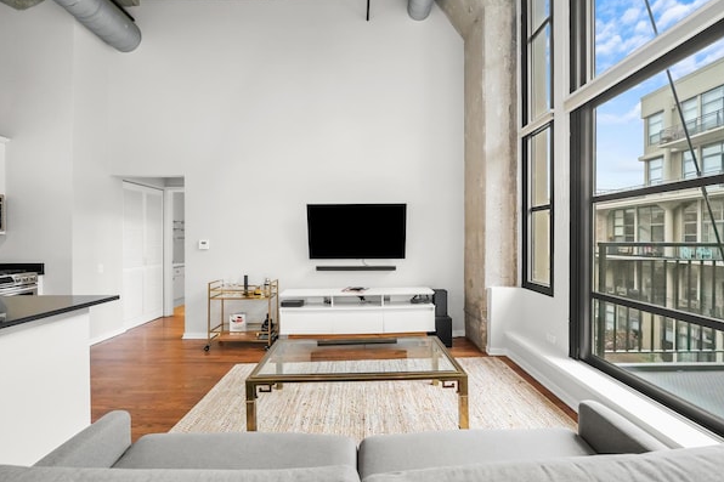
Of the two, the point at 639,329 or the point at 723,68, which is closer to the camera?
the point at 723,68

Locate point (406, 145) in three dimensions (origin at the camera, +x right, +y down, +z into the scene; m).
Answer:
(0.54, -1.16, 5.00)

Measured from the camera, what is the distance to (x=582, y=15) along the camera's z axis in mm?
3156

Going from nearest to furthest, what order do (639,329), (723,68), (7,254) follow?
(723,68) < (639,329) < (7,254)

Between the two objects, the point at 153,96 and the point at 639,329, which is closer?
the point at 639,329

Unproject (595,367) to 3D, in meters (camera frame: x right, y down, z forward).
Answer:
(1.72, 0.93, 3.05)

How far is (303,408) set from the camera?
2983mm

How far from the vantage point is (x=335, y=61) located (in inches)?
196

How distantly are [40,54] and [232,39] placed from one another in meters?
1.98

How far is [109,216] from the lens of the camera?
5.03m

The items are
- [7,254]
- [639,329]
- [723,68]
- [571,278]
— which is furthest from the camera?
[7,254]

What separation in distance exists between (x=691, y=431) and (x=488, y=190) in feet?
8.83

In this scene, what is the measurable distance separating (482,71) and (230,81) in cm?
292

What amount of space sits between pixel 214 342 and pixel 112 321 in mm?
1375

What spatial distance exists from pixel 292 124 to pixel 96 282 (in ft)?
9.49

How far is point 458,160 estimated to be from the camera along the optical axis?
16.4 ft

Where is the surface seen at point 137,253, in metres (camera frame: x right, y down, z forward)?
(-3.02, 0.16, 5.64)

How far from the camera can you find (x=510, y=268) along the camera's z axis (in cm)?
433

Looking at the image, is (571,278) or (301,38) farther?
(301,38)

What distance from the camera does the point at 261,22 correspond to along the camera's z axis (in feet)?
16.4

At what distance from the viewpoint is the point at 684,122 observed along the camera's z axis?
7.48 feet

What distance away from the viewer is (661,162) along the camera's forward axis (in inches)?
96.7

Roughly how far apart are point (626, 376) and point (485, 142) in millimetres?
2512
